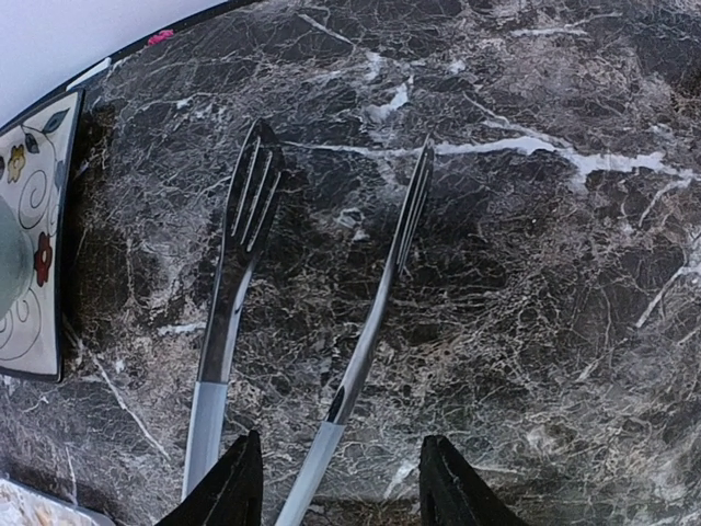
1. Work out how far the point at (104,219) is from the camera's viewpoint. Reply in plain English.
Its depth is about 208 mm.
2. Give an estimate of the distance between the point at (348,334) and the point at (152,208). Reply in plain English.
I'd say 134 mm.
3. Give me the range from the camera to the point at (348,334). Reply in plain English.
It's about 166 mm away.
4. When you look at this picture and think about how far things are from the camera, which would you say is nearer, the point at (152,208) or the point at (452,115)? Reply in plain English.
The point at (452,115), by the look of it.
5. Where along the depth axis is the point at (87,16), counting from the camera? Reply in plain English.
It's roughly 202 mm from the lens.
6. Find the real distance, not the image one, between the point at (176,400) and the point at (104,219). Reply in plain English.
About 123 mm apart.
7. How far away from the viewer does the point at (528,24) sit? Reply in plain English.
161 mm.
